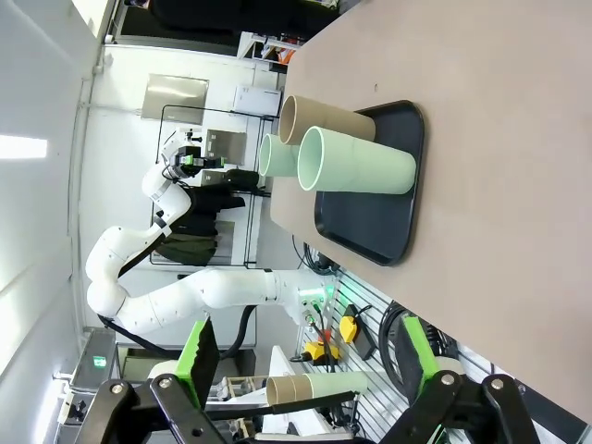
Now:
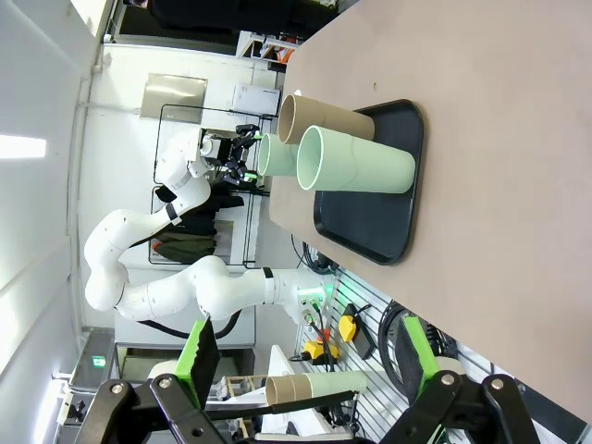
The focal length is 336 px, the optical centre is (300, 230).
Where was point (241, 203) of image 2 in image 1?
[242, 204]
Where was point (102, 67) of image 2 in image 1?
[103, 68]
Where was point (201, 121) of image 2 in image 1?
[202, 122]
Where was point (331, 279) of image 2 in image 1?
[332, 280]
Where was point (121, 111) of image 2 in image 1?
[122, 112]
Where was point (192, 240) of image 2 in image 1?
[193, 241]
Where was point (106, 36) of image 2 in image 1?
[108, 37]
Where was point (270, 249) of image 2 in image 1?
[271, 249]
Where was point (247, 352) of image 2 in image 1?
[248, 353]
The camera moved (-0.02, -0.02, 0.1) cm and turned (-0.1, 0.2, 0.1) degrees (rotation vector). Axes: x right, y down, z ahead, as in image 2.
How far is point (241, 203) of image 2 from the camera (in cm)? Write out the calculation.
Same point in image 1: (242, 204)
Lens distortion: small
Corrected for the turn = (242, 204) rotated by (0.1, -0.2, -0.1) degrees = (241, 203)
Parallax in x = 241 − 241 = 0 px, too small to triangulate
Depth ≈ 406.6 cm
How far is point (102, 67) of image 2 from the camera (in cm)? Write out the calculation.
Same point in image 1: (103, 68)
Lens distortion: too large to triangulate
Depth ≈ 337.2 cm
